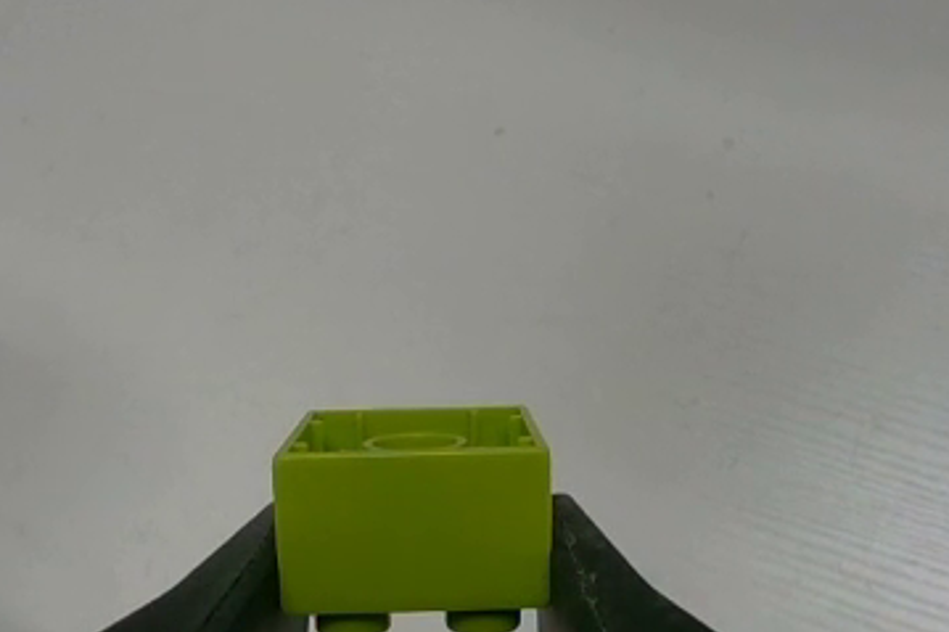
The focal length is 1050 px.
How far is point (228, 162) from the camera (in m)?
0.44
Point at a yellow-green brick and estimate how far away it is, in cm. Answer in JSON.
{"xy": [408, 509], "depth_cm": 12.1}
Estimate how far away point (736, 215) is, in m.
0.36
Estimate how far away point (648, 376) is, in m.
0.35
